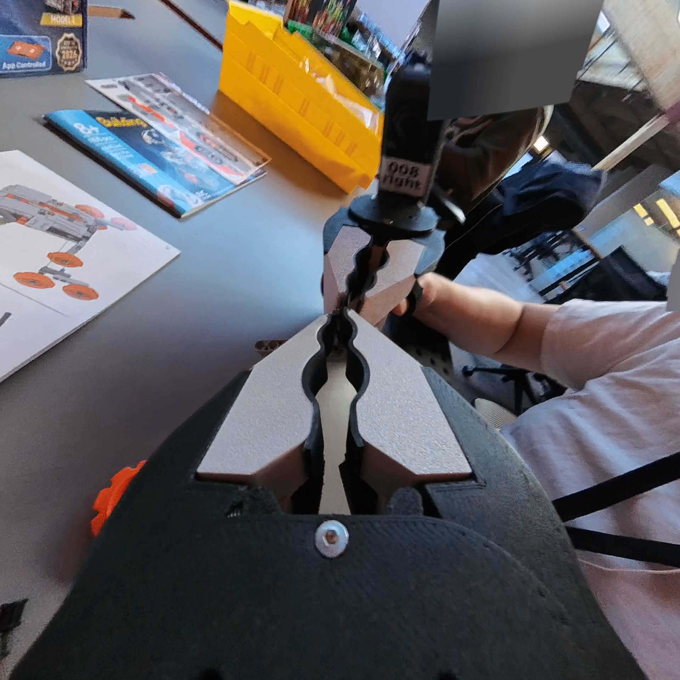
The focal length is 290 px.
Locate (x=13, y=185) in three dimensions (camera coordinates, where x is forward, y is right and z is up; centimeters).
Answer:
(19.5, -22.3, 10.6)

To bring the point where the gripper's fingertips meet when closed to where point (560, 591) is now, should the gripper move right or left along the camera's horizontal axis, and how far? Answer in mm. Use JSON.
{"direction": "right", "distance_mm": 37}

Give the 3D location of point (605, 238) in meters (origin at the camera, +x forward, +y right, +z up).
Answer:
(4.811, 4.477, 1.711)

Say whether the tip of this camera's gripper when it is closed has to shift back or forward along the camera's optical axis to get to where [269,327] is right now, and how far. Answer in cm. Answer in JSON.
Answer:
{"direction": "forward", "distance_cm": 10.3}

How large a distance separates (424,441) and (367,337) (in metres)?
0.049

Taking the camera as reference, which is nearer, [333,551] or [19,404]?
[333,551]

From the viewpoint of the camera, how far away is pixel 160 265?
22.7cm

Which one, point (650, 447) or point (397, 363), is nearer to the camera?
point (397, 363)

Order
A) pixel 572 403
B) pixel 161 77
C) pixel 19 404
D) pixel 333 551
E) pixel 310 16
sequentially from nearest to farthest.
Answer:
1. pixel 333 551
2. pixel 19 404
3. pixel 572 403
4. pixel 161 77
5. pixel 310 16

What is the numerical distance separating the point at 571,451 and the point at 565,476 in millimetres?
29

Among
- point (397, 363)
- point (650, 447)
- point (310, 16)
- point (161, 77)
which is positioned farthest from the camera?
point (310, 16)

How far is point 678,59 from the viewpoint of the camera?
12.991 feet

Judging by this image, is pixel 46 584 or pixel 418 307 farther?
pixel 418 307

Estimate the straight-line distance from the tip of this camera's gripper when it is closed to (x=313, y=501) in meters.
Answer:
0.132

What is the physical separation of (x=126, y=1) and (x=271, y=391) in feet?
2.361

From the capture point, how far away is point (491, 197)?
1130 mm

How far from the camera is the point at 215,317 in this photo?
23.0 cm

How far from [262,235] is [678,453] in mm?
414

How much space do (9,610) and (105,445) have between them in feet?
0.205

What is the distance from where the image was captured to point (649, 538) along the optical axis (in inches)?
8.28

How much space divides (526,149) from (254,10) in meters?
0.828

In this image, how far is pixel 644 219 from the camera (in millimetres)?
4906

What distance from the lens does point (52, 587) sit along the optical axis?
11.7cm

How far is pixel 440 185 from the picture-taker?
0.982 metres

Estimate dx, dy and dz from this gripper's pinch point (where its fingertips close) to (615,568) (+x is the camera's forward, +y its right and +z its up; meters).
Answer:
(0.057, 0.204, -0.183)

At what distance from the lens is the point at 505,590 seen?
4.4 cm

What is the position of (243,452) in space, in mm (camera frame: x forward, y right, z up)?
(69, -23, -27)
